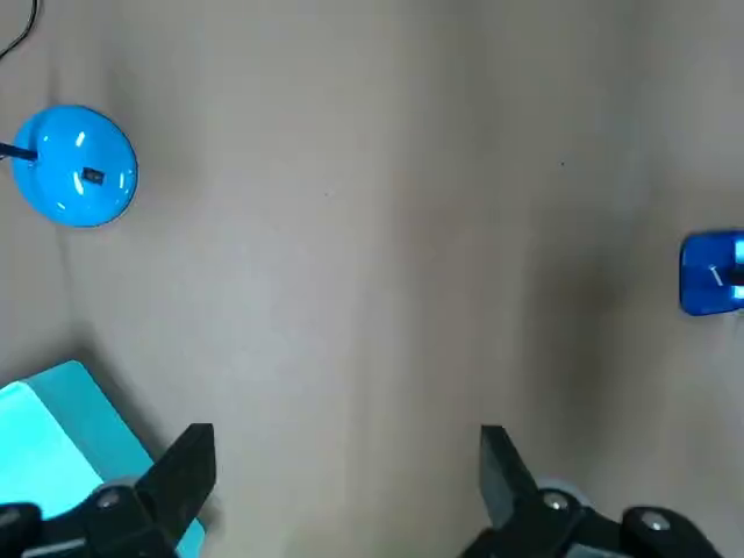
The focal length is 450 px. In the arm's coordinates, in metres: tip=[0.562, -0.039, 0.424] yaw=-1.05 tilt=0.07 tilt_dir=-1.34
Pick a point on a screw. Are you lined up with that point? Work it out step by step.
Screw: at (655, 520)
Going straight down, the gripper lands at: (351, 276)
Error right in the image ≈ 0.061 m
Error up in the image ≈ 0.014 m (as if seen from straight overhead; perspective puts the point's pixel below the landing spot)
Image right, in the arm's axes = (cos(yaw), sin(yaw)) = (cos(-1.05), sin(-1.05)) = (0.498, -0.867)
Image up, in the arm's axes = (-sin(yaw), cos(yaw)) = (0.867, 0.498)
Move = error right × image right + error up × image up = 0.061 × (0.498, -0.867) + 0.014 × (0.867, 0.498) = (0.043, -0.046) m
Target = tip + move = (0.562, -0.039) + (0.043, -0.046) = (0.605, -0.085) m
Length of the move = √(0.043² + (-0.046)²) = 0.063 m
Lined up (within 0.02 m)? 0.063 ≥ 0.02, so no
